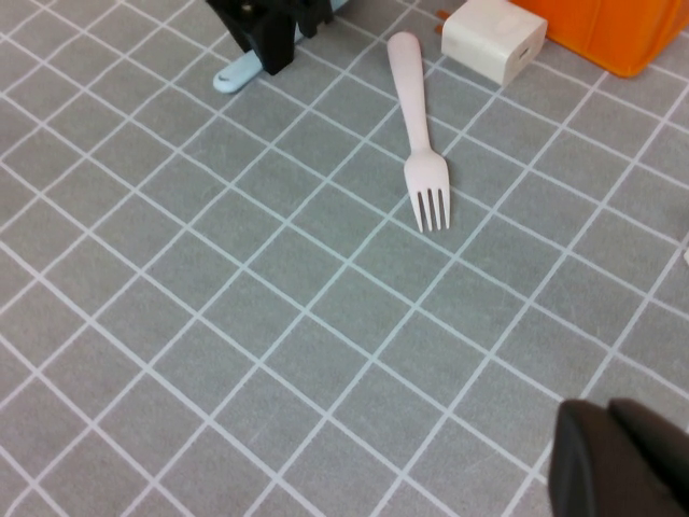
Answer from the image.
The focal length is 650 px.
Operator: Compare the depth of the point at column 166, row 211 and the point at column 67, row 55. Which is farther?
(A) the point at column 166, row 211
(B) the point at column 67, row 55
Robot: (B) the point at column 67, row 55
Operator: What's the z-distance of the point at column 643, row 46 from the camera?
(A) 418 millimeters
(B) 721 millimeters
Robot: (A) 418 millimeters
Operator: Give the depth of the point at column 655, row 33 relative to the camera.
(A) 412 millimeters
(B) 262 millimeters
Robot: (A) 412 millimeters
